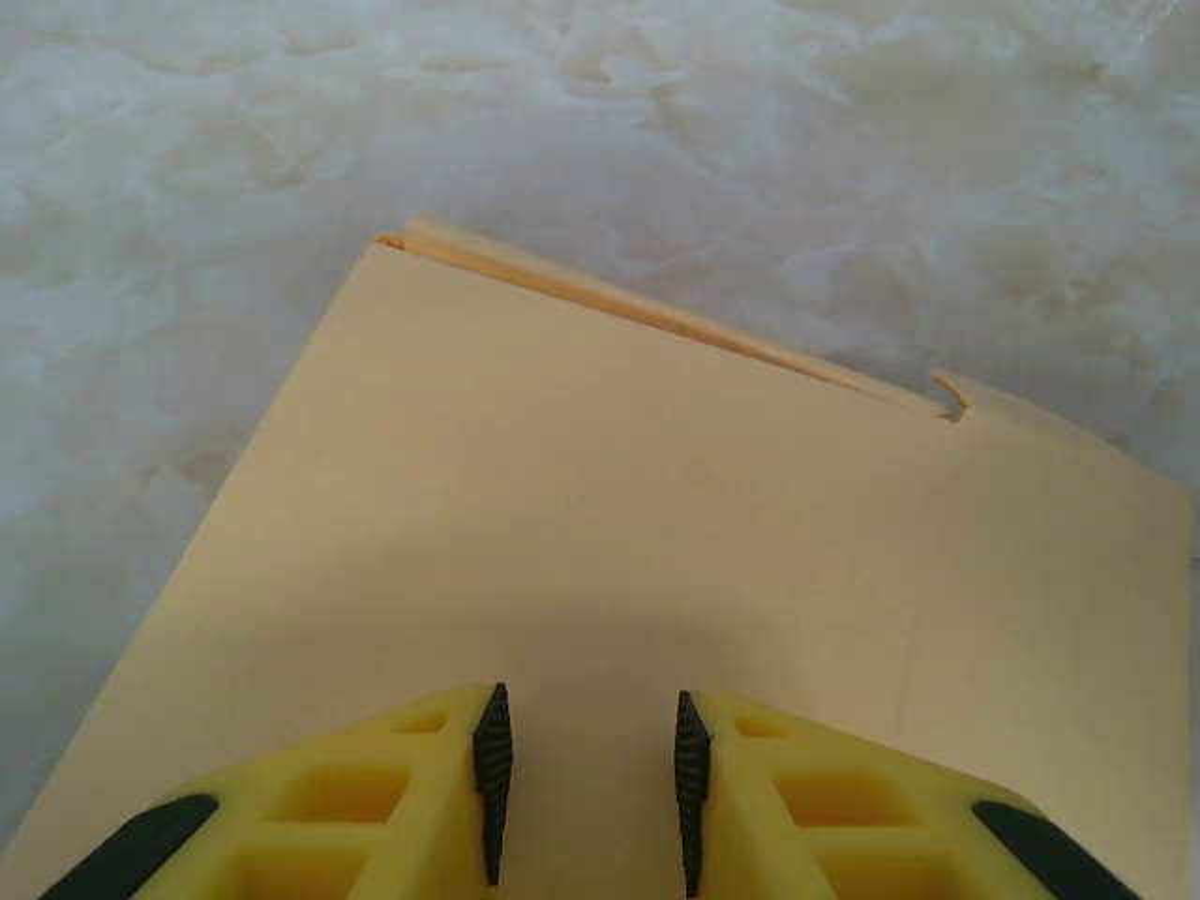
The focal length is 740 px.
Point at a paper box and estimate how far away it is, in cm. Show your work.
Location: (657, 525)
Edges: (182, 560), (1187, 559)
Size in the image = sqrt((1187 - 182)^2 + (560 - 559)^2) = 1005 px
Real size ≈ 14.8 cm
Depth = focal length * real size / size in the image = 740 * 14.8 / 1005 = 10.9 cm
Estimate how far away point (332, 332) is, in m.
0.12
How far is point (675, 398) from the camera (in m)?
0.12
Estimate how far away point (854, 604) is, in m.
0.11
